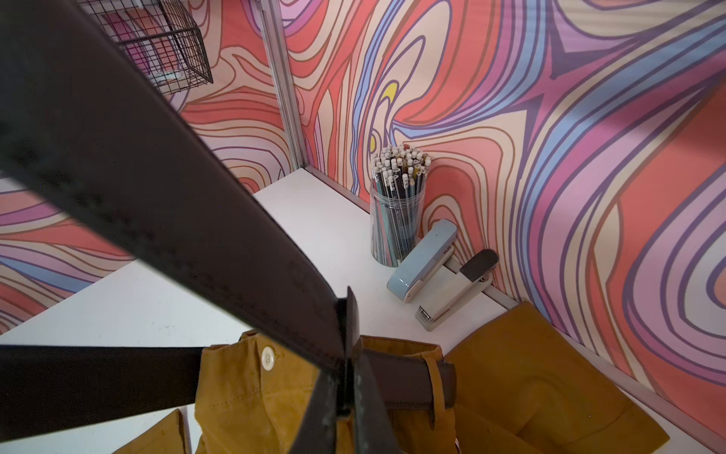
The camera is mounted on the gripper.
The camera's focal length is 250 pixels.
I want to know how far the surface at x=436, y=40 is from the camera. Report lengths in mm.
337 mm
I want to know how far the surface at x=553, y=318 is from the camera. Report lengths in mm.
394 mm
I want to know how far the surface at x=519, y=218 is from the camera. Report lengths in mm.
368 mm
I want to know how far the surface at x=203, y=122 is from the camera. Report lengths in mm.
548 mm
I want to know how far the surface at x=568, y=166 is from the camera. Report lengths in mm.
299 mm
I want to know how far the surface at x=440, y=210 is from the camera. Report lengths in mm.
464 mm
In this picture, how far from the camera is the surface at x=562, y=300? Report lengths in mm.
373 mm
Judging from the image, how far is the surface at x=568, y=166 from the surface at x=562, y=300? Report lengths in mm.
190 mm
